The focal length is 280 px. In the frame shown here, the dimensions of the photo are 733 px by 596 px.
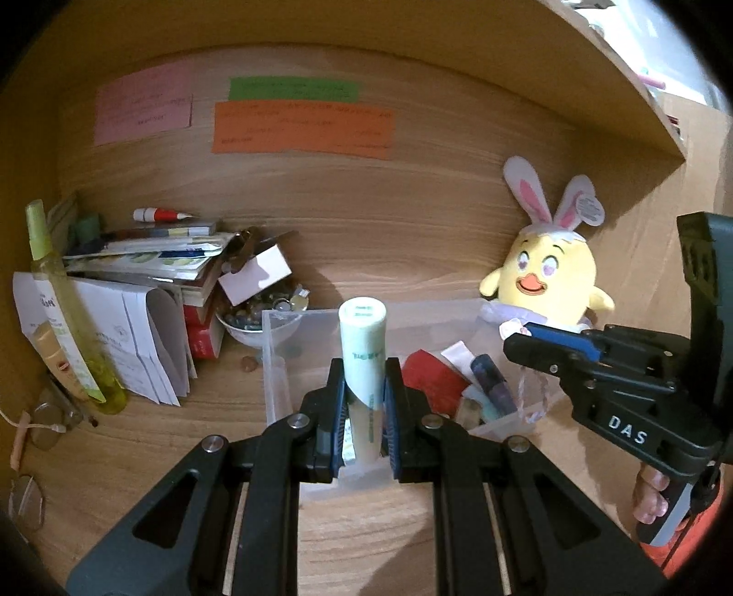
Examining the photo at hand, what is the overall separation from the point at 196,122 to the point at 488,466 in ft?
1.198

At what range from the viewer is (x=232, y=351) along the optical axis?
299 millimetres

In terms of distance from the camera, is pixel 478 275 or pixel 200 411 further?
pixel 478 275

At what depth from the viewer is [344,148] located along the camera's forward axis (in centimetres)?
28.7

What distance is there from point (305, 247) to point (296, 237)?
1.8 centimetres

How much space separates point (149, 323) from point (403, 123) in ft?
1.071

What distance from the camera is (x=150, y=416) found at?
0.654ft

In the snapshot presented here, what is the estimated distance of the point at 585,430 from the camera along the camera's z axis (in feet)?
0.779

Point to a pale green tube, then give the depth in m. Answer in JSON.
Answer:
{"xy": [362, 348], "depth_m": 0.095}

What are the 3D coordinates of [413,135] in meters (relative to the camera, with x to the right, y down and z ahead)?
(0.056, -0.192, 0.293)

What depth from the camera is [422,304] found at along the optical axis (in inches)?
11.78

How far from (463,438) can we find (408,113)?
1.082 ft

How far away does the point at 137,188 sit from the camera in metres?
0.237

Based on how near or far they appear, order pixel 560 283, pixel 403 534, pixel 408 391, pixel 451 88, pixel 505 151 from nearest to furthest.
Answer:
pixel 408 391 → pixel 403 534 → pixel 451 88 → pixel 560 283 → pixel 505 151

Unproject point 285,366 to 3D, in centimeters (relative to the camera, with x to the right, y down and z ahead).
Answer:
(-8.6, 7.4, 28.4)

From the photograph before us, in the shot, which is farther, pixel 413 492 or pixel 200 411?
pixel 200 411

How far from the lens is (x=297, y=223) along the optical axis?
323 millimetres

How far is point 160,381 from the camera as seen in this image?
0.642 feet
